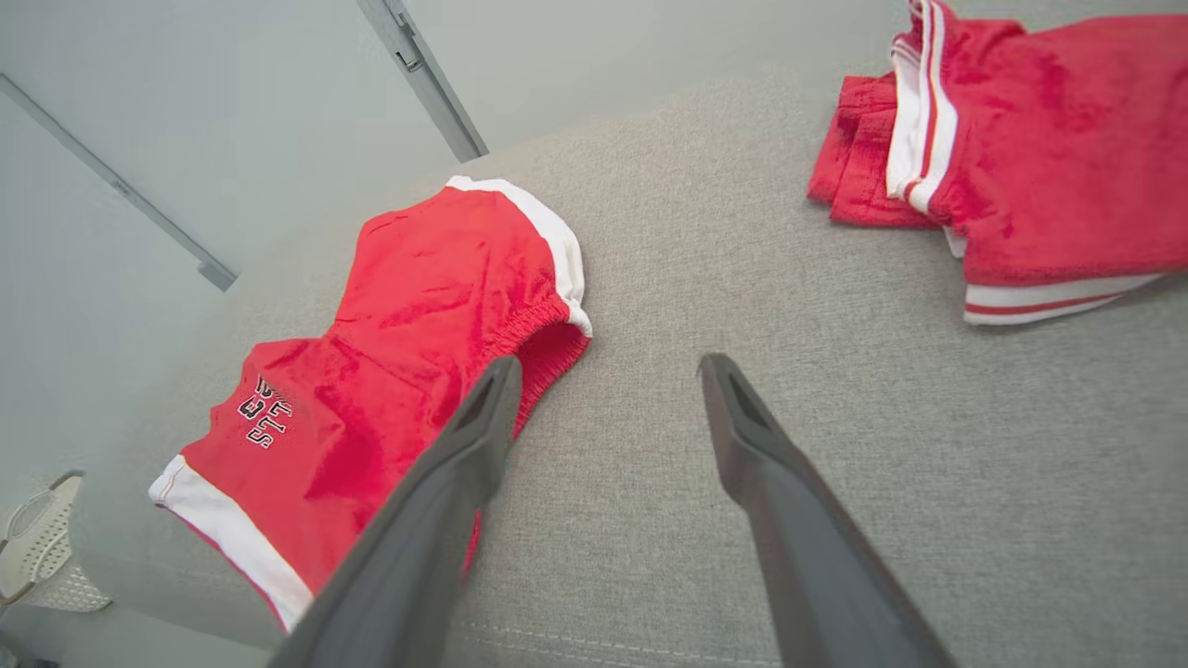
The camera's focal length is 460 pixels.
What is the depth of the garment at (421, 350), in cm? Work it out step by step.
Real size ≈ 29.3 cm
Edge pixels: (231, 562), (549, 209)
Size in pixels = √((549 - 231)² + (562 - 209)²) = 475 px
Depth = focal length · real size / size in pixels = 460 · 29.3 / 475 = 28.4 cm
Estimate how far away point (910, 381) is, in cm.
17.6
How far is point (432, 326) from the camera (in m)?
0.301
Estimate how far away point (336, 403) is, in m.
0.280
